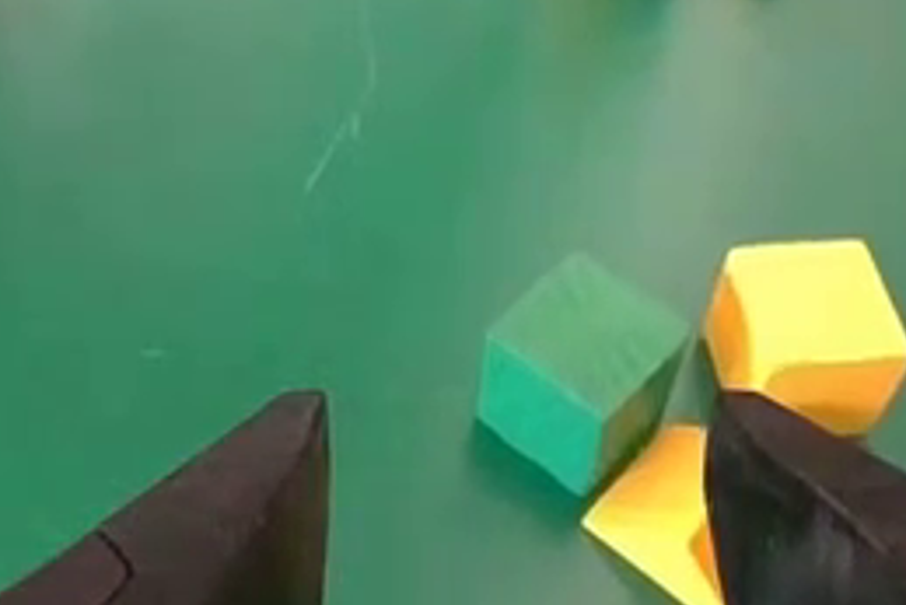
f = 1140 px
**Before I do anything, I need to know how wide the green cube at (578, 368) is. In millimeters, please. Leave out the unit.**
39

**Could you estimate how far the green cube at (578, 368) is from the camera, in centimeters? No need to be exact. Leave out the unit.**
22

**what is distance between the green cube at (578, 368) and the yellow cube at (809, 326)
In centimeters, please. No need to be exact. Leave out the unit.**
5

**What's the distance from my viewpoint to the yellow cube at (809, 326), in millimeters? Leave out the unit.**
223

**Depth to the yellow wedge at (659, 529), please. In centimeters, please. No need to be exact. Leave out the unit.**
22

